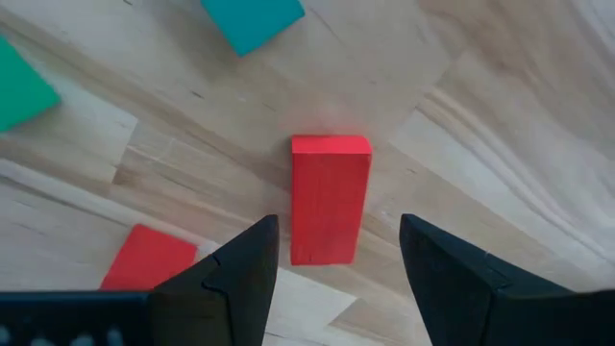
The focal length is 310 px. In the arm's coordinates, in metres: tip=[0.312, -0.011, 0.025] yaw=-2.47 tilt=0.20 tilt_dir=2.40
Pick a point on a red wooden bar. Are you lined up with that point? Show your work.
Red wooden bar: pixel (330, 196)
Going straight down, the gripper lands at: (337, 194)
Error right in the picture: about -0.003 m
Error up in the picture: about -0.001 m
Picture right, in the arm's axes = (cos(yaw), sin(yaw)) = (cos(-2.47), sin(-2.47)) = (-0.783, -0.622)
Picture up, in the arm's axes = (-sin(yaw), cos(yaw)) = (0.622, -0.783)
Move = error right * picture right + error up * picture up = -0.003 * (-0.783, -0.622) + (-0.001) * (0.622, -0.783) = (0.002, 0.003) m
New position = tip + move = (0.312, -0.011) + (0.002, 0.003) = (0.314, -0.008) m
Length of the move = sqrt(0.002^2 + 0.003^2) = 0.004 m
Lined up (within 0.02 m)? 0.004 < 0.02, so yes
